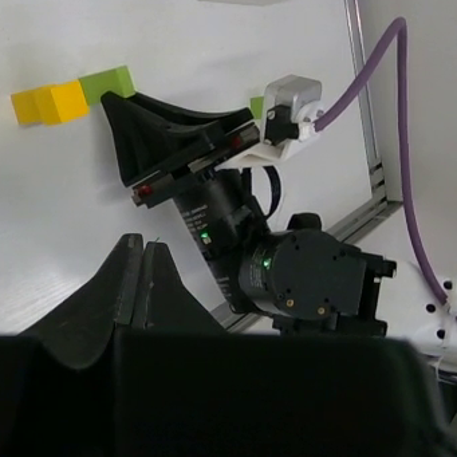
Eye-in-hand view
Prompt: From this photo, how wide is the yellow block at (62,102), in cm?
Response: around 3 centimetres

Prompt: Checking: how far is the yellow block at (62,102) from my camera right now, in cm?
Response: around 36 centimetres

